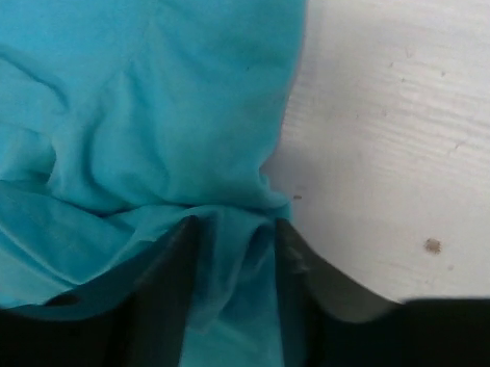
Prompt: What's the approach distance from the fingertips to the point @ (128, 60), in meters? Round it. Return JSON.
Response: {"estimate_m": 0.05}

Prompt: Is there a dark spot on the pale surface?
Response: Yes, there is a small dark spot on the pale surface.

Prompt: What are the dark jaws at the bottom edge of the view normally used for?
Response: Gripping and picking things up.

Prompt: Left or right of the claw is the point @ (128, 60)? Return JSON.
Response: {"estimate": "left"}

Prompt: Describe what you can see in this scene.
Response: A piece of blue-teal fabric with folds and wrinkles lies on a pale, speckled surface. Two dark gripper fingers reach in from the bottom, on either side of a bunched part of the fabric. The right side of the surface is mostly bare apart from small marks and specks.

